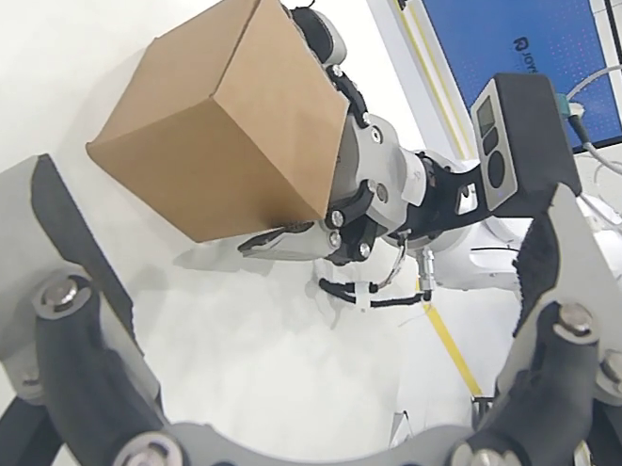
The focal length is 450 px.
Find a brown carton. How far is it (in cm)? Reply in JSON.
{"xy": [224, 127], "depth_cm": 17.0}
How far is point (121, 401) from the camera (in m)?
0.063
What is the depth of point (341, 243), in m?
0.249
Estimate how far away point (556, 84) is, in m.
2.946
